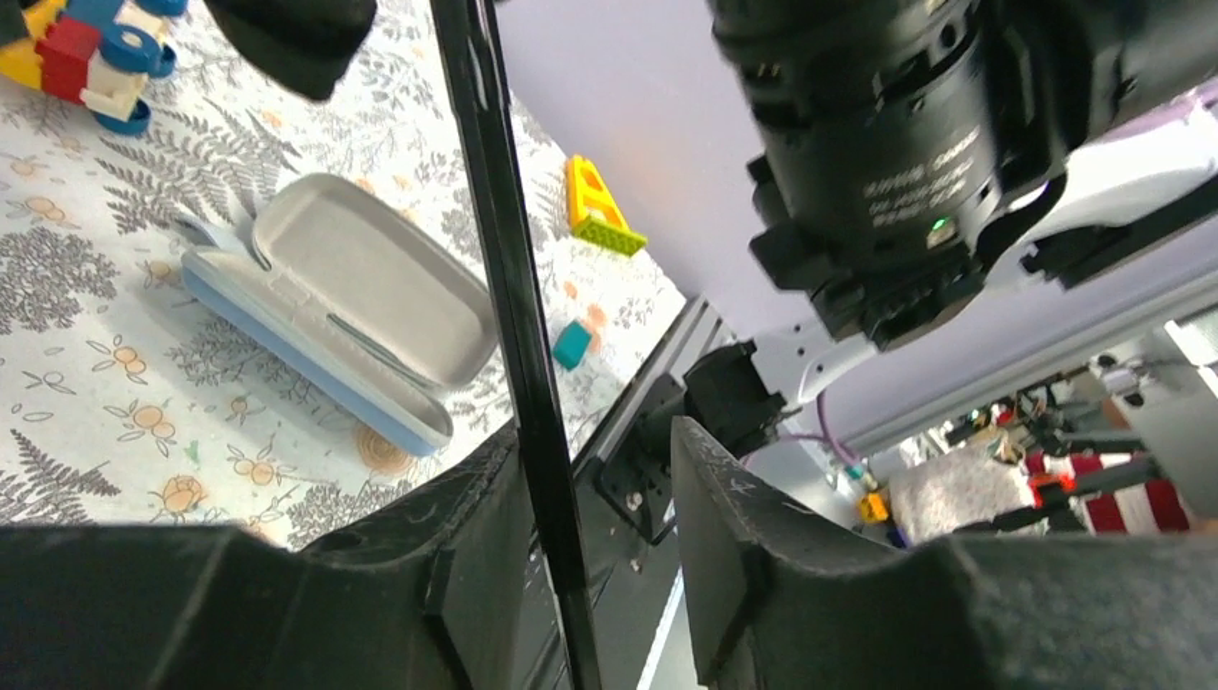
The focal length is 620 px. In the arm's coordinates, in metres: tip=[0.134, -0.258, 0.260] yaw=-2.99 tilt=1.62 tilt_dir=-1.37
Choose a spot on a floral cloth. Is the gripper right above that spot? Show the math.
Floral cloth: pixel (167, 427)
Spot straight below the gripper: (246, 670)
Gap right in the picture ≈ -0.080 m
Gap up in the picture ≈ 0.100 m
Picture right, in the arm's axes = (cos(yaw), sin(yaw)) = (cos(-2.99), sin(-2.99)) = (-0.989, -0.151)
Picture up, in the arm's axes = (-sin(yaw), cos(yaw)) = (0.151, -0.989)
Move = gap right * picture right + gap up * picture up = -0.080 * (-0.989, -0.151) + 0.100 * (0.151, -0.989) = (0.094, -0.087) m
New position = tip + move = (0.134, -0.258) + (0.094, -0.087) = (0.228, -0.345) m
Length of the move = sqrt(0.094^2 + (-0.087)^2) = 0.128 m
Lined up (within 0.02 m)? 0.128 >= 0.02, so no
